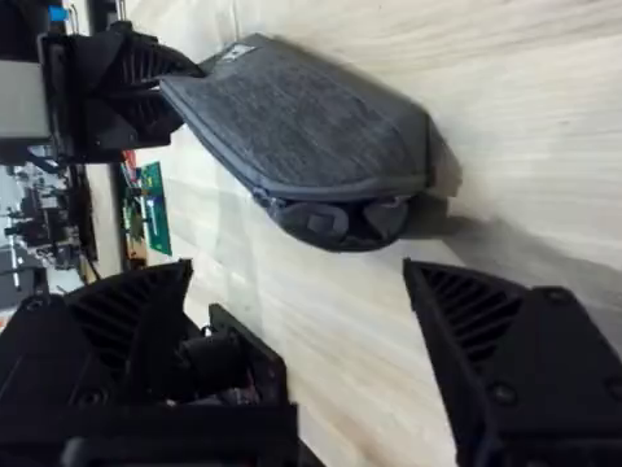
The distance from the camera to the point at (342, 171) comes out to 22.3 cm.
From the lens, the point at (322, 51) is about 32.1 cm away.
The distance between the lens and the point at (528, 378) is 11.3 cm.
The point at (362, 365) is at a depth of 34.1 cm.
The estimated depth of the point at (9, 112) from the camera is 34.9 cm.
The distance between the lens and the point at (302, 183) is 22.3 cm.
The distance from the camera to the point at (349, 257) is 33.3 cm.
